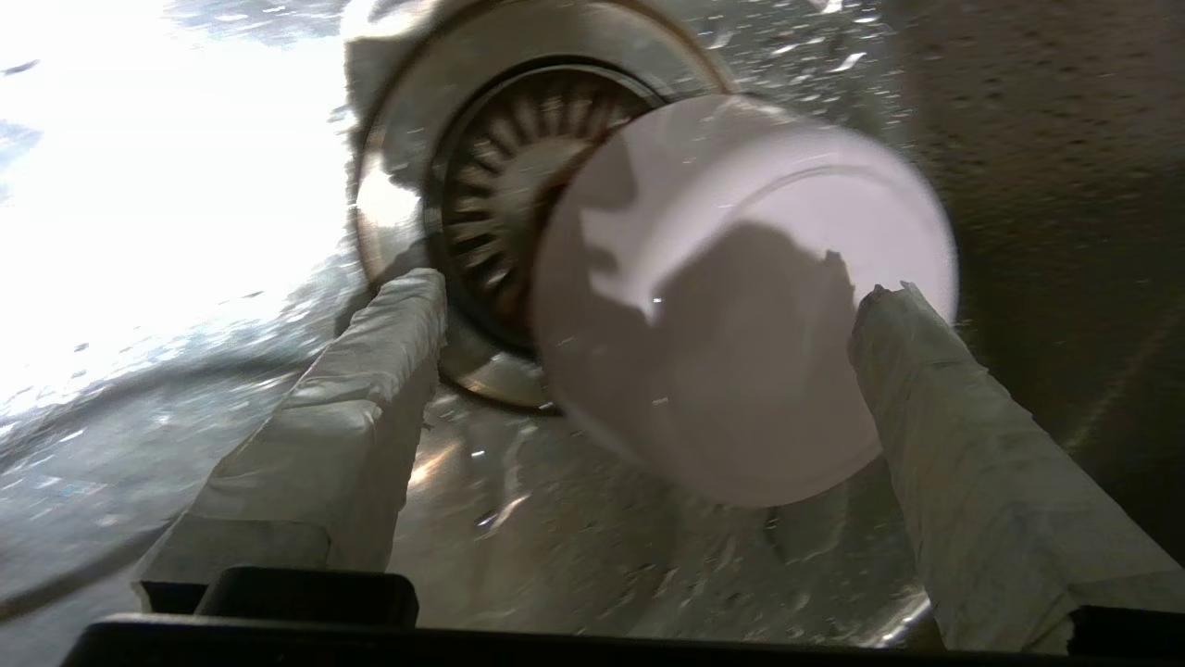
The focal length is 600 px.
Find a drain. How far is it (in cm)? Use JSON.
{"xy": [500, 219], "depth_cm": 16.9}
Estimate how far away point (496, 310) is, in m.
0.17
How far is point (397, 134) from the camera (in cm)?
15.3
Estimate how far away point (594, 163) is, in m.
0.16
